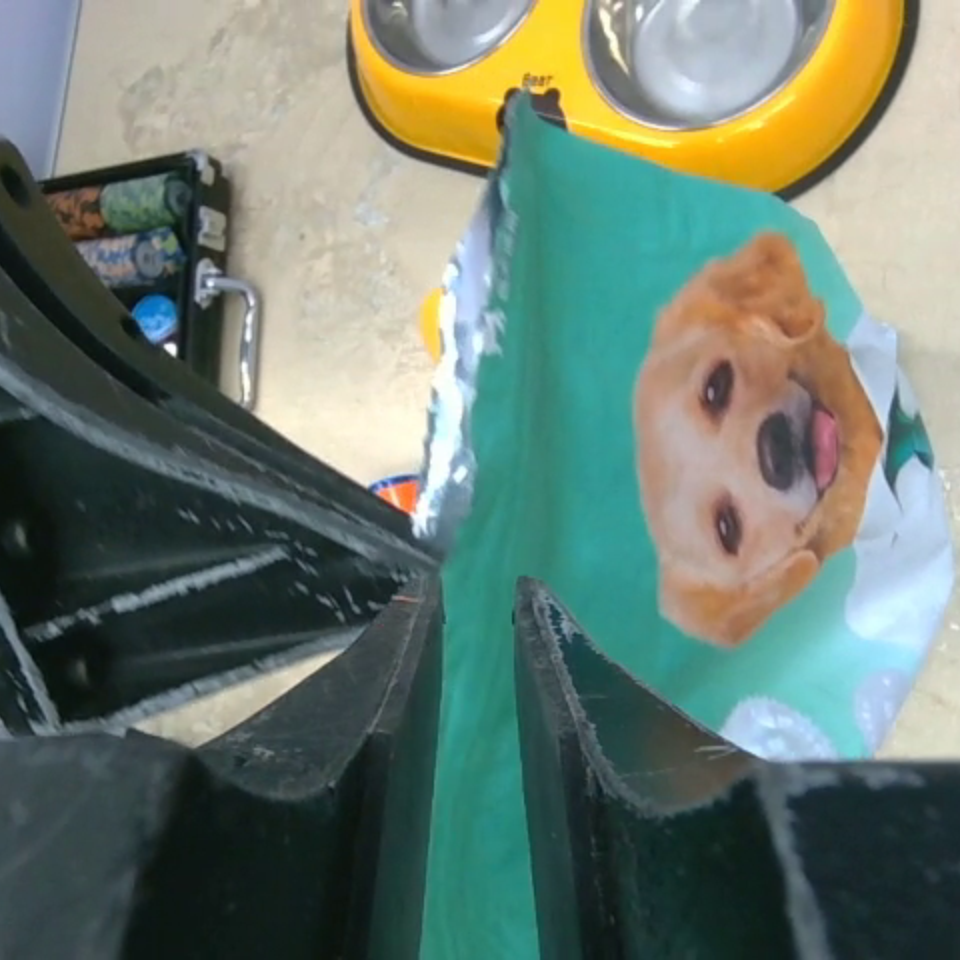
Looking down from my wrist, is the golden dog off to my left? no
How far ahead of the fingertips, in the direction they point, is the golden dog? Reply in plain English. The approach depth from the fingertips to the golden dog is about 117 mm.
